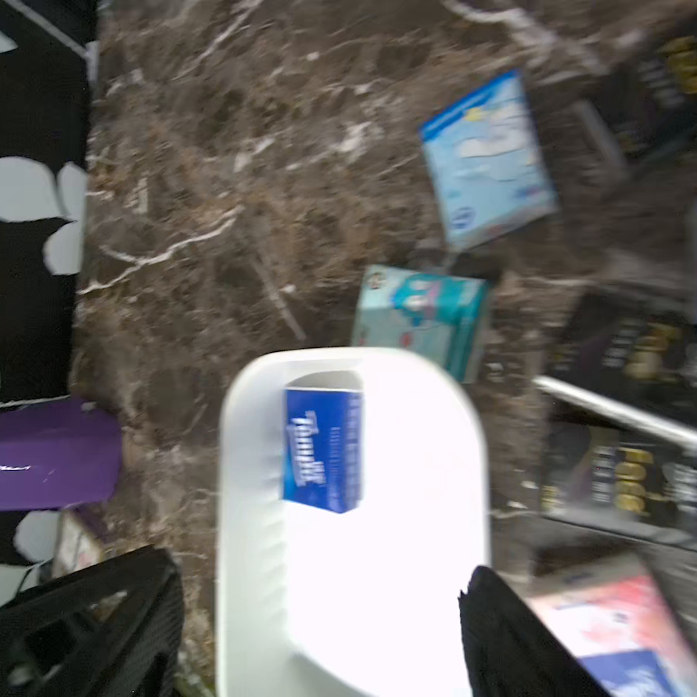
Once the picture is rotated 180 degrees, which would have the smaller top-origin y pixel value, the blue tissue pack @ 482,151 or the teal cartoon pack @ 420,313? the teal cartoon pack
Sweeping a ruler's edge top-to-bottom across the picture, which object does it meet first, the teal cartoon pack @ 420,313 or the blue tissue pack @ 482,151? the blue tissue pack
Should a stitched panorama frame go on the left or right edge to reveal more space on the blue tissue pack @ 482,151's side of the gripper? right
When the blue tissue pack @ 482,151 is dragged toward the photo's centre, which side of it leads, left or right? left
